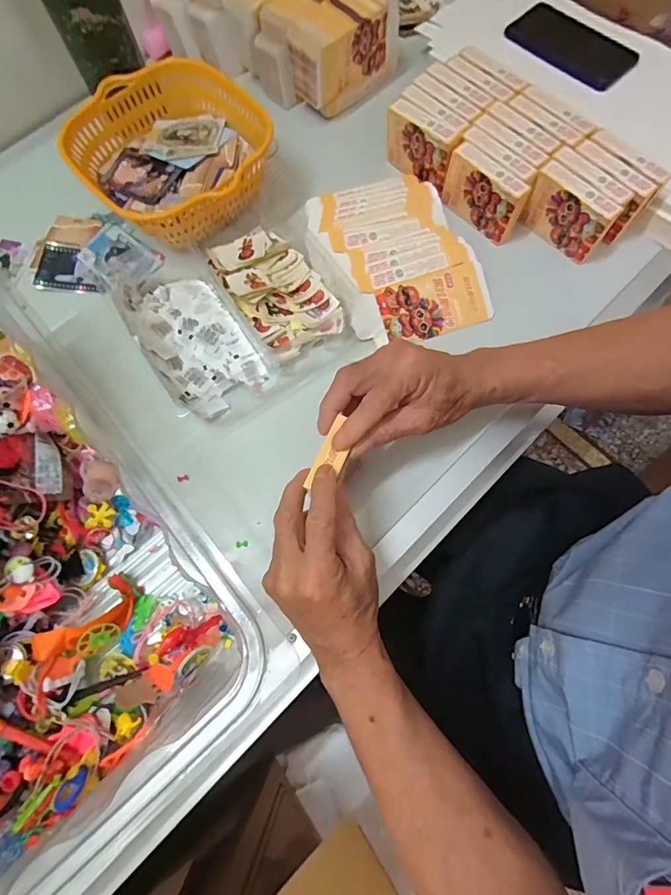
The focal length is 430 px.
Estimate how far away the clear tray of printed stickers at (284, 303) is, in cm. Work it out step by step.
Opposite edges: (237, 237), (312, 345)
Physical size ≈ 14.2 cm
Size in pixels = √((312 − 237)² + (345 − 237)²) = 131 px
Distance = focal length × physical size ÷ size in pixels = 430 × 14.2 ÷ 131 = 46.6 cm
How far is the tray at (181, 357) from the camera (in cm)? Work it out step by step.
Opposite edges: (123, 284), (214, 420)
Physical size ≈ 16.6 cm
Size in pixels = √((214 − 123)² + (420 − 284)²) = 164 px
Distance = focal length × physical size ÷ size in pixels = 430 × 16.6 ÷ 164 = 43.5 cm
